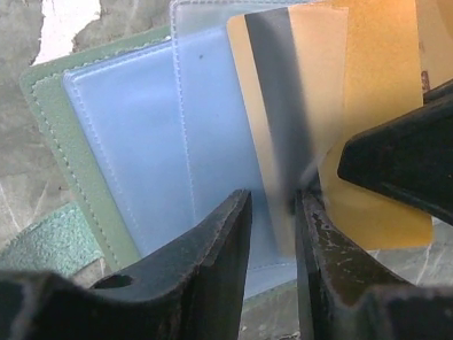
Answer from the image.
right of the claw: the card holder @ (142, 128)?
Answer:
Nope
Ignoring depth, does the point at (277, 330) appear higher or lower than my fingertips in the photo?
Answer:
Lower
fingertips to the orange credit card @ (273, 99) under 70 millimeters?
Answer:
Yep
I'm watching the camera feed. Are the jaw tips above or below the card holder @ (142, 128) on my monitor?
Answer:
Below
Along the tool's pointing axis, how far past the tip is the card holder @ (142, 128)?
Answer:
Around 1.2 centimeters
